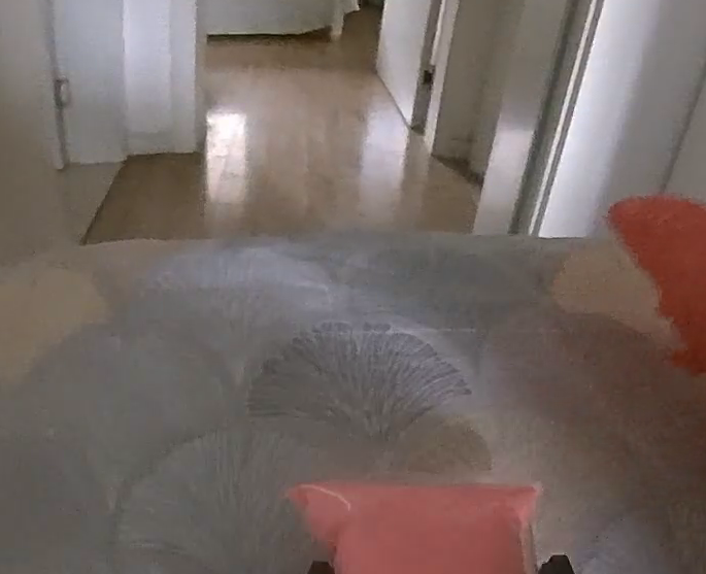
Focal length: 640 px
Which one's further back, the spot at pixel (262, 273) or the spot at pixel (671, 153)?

spot at pixel (671, 153)

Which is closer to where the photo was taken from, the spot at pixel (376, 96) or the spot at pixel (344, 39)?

spot at pixel (376, 96)

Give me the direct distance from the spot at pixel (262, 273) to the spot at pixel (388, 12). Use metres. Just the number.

2.776

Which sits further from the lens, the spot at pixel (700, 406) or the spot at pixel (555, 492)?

spot at pixel (700, 406)

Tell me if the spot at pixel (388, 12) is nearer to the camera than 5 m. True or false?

true

